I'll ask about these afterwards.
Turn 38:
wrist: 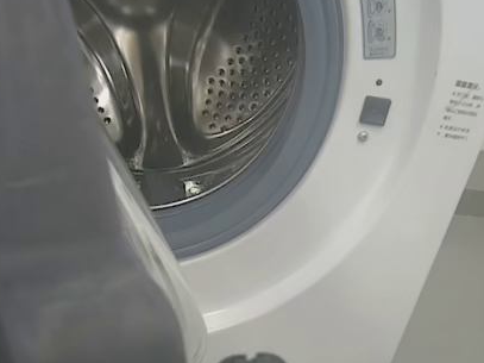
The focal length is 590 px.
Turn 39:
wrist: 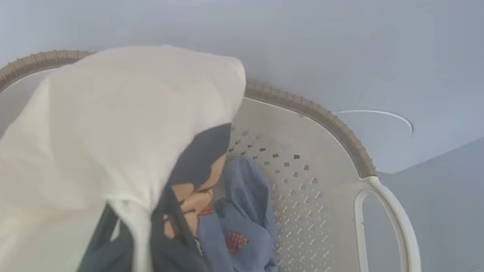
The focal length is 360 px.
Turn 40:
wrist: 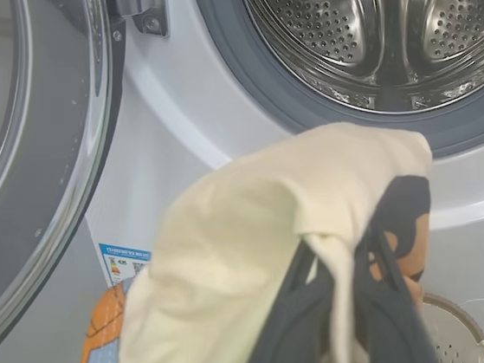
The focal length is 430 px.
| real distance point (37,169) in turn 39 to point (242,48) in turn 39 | 7.3 in |
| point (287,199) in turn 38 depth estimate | 19.3 in |
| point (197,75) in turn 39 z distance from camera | 4.5 in |
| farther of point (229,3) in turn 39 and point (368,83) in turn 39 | point (368,83) in turn 39 |
